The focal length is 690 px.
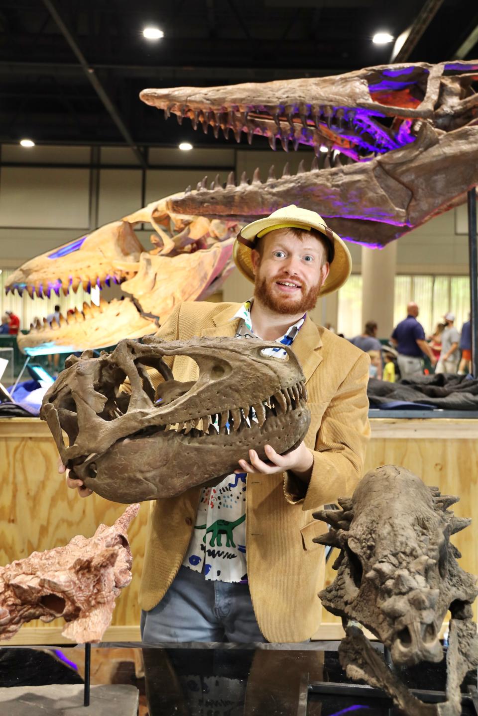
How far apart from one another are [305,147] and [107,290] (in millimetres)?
11628

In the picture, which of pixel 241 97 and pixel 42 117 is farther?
pixel 42 117

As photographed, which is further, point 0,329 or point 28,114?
point 28,114

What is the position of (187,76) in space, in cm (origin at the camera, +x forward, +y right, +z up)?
(1090, -82, 448)

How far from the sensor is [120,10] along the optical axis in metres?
9.60

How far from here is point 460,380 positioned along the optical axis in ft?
13.4

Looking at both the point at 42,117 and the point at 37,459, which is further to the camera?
the point at 42,117

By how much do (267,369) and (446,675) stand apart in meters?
0.71

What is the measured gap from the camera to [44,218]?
15484 millimetres

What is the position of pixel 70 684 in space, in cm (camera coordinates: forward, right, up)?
(156, -38, -74)

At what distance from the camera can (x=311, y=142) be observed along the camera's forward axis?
3.51 meters

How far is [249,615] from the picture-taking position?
208cm

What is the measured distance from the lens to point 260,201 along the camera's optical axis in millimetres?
3256

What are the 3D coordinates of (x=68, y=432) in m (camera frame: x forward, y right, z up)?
(1.65, -0.41, -0.18)

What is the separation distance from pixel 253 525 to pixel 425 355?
6.80 metres

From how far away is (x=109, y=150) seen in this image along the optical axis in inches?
628

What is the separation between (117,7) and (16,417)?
7.95m

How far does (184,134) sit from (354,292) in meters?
5.81

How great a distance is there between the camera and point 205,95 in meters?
3.22

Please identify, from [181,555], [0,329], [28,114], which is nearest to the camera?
[181,555]

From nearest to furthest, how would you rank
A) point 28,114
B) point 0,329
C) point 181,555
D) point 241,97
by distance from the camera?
point 181,555
point 241,97
point 0,329
point 28,114

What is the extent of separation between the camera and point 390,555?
127 cm

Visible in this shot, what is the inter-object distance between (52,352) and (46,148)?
12994mm
